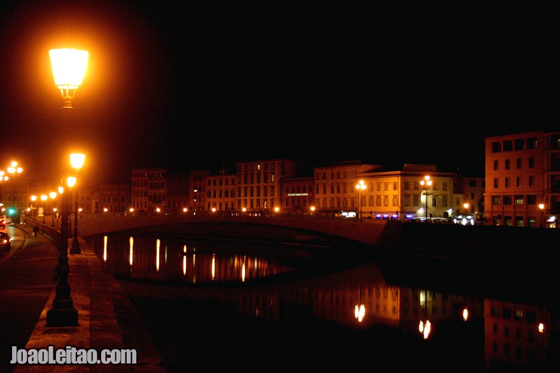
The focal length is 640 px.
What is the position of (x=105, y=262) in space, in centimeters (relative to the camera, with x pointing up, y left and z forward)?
(-577, 1331, 4912)

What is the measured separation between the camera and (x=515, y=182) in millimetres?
61656

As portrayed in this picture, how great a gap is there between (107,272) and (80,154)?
35.1ft

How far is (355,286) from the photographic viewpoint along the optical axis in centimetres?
3847

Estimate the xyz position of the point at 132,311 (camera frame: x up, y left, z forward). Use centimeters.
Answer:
(-355, 421, 1834)

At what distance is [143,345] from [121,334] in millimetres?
885

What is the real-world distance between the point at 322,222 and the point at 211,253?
35.5 feet

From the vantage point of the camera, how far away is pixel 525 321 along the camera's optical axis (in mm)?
27516

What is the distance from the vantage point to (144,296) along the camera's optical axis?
33.2 meters

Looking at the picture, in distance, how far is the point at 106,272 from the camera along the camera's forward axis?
89.1ft

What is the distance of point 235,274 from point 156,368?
110 feet

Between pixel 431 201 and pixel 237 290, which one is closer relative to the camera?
pixel 237 290

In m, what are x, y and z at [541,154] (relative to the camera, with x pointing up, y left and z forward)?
(2.96, -23.90, 58.84)

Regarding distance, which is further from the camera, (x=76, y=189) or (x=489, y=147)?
(x=489, y=147)

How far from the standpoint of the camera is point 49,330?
11.9m

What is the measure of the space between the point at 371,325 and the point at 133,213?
43066 millimetres

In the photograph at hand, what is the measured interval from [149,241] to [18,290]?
56505 mm

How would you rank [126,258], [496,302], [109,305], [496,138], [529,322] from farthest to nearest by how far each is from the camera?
[496,138], [126,258], [496,302], [529,322], [109,305]

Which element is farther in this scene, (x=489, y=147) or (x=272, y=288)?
(x=489, y=147)

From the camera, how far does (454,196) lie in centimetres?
7756

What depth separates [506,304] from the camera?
31.9 m

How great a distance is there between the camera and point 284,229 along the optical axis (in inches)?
2803

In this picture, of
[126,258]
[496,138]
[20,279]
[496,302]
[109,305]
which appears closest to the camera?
[109,305]
